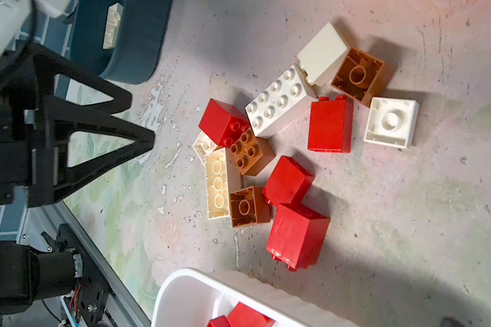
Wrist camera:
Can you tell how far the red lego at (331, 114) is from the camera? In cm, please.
26.6 centimetres
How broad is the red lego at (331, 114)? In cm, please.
3.4 centimetres
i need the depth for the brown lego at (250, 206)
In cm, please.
30.0 centimetres
